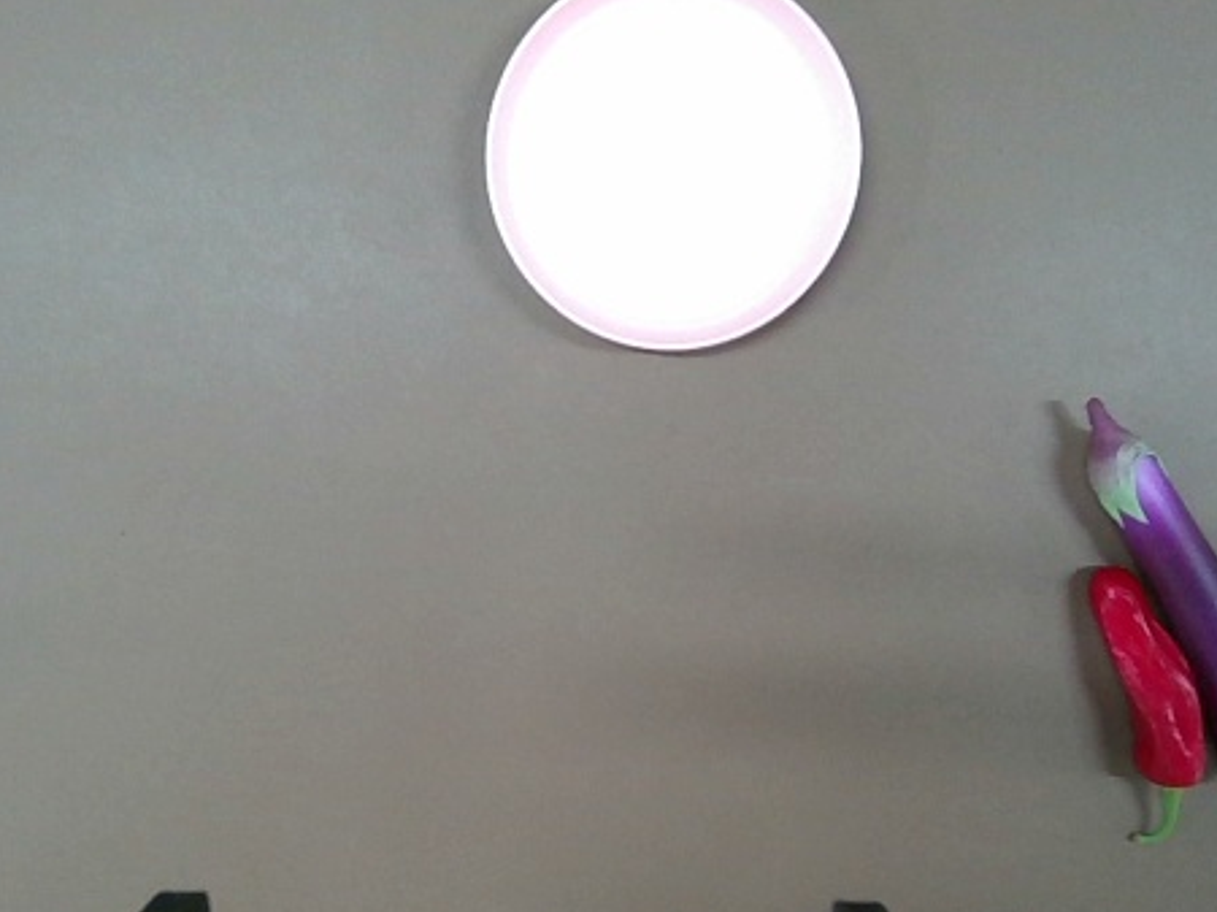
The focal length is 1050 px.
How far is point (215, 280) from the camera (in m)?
0.592
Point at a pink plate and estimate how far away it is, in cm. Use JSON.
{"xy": [674, 155], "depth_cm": 56.9}
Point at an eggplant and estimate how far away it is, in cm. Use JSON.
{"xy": [1194, 604], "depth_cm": 58.2}
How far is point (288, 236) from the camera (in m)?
0.586
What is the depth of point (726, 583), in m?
0.620
